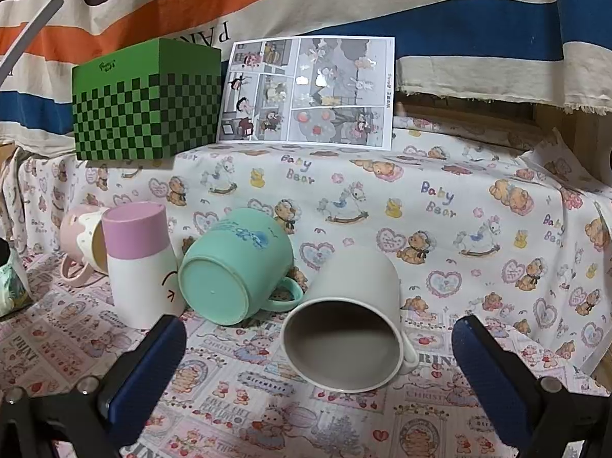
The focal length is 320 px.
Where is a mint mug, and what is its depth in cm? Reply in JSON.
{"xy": [229, 273], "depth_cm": 24.0}
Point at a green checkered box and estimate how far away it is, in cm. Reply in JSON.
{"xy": [147, 99], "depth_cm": 27.3}
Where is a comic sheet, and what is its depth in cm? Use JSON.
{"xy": [321, 90], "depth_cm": 36.5}
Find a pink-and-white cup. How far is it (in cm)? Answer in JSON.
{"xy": [84, 263], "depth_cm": 30.5}
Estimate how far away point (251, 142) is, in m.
0.380
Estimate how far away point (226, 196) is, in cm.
31.6
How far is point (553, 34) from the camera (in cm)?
20.0
